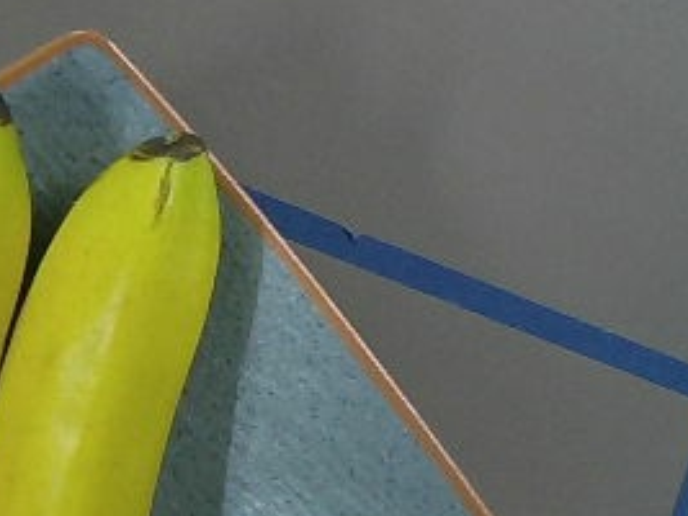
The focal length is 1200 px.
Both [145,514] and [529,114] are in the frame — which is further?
[529,114]

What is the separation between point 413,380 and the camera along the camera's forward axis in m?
0.370

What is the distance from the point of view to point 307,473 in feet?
1.021

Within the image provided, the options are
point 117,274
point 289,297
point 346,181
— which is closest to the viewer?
point 117,274

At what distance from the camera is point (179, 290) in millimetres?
277

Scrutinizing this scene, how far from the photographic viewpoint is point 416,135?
1.218 feet

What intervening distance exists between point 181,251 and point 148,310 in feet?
0.050

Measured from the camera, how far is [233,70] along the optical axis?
1.191ft

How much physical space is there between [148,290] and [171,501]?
0.213 ft

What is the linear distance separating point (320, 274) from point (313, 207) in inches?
0.81

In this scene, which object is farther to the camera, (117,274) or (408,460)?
(408,460)

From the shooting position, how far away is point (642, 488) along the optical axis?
1.249 ft

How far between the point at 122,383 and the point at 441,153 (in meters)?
0.140

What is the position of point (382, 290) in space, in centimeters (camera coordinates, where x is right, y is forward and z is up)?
(1.2, 36.9, -1.0)

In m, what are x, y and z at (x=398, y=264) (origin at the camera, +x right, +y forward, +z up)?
(0.017, 0.370, -0.002)

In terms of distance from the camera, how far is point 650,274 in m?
0.382

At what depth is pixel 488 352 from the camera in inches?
14.72

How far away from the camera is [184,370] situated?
0.288 meters

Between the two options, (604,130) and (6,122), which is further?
(604,130)

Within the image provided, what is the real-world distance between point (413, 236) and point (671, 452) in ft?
0.364

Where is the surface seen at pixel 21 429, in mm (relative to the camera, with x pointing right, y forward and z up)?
(-71, 276, -38)

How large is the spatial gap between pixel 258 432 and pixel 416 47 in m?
0.133

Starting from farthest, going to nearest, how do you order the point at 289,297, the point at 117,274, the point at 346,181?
the point at 346,181, the point at 289,297, the point at 117,274
